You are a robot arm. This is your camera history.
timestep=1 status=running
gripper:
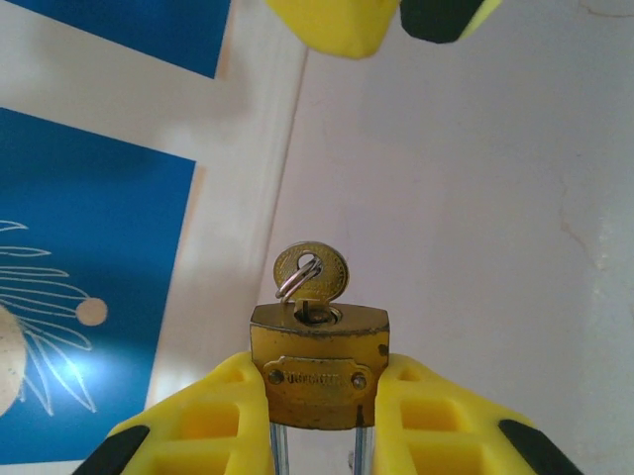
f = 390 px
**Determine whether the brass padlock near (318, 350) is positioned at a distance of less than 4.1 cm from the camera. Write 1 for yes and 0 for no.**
0

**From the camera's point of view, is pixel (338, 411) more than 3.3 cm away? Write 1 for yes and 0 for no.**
1

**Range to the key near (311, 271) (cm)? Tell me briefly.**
Close to 8.5 cm.

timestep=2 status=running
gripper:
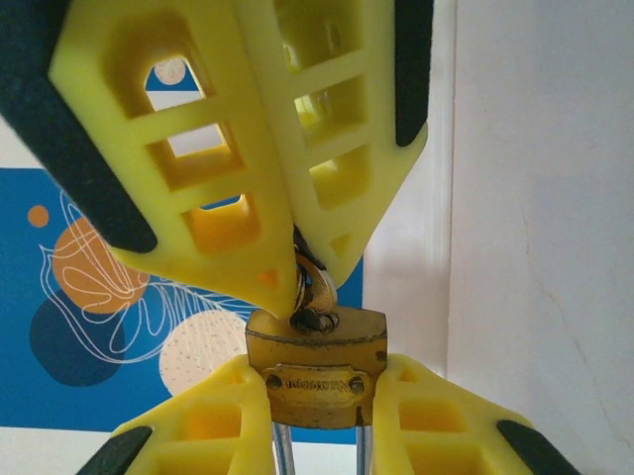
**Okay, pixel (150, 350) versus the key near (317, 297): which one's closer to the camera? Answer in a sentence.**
The key near (317, 297) is in front.

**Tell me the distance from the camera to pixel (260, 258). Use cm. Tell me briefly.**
7.4 cm from the camera.

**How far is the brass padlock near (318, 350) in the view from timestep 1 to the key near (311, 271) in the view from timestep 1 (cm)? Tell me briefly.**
roughly 1.7 cm

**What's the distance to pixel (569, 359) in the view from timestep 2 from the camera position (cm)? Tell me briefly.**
27.6 cm or so.

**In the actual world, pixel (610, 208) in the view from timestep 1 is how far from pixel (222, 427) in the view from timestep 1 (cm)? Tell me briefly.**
Straight line: 20.0 cm.

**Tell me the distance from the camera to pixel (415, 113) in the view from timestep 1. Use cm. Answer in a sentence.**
That's 33.6 cm.

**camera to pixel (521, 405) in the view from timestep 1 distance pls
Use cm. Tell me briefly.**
Close to 20.4 cm.

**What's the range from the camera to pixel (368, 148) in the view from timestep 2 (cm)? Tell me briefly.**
7.3 cm or so.

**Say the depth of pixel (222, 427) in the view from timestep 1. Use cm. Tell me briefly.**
About 7.3 cm from the camera.

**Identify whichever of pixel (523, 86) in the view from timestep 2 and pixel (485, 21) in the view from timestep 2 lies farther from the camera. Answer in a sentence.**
Pixel (485, 21) in the view from timestep 2 sits farther back.

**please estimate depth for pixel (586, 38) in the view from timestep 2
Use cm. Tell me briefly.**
26.6 cm from the camera.

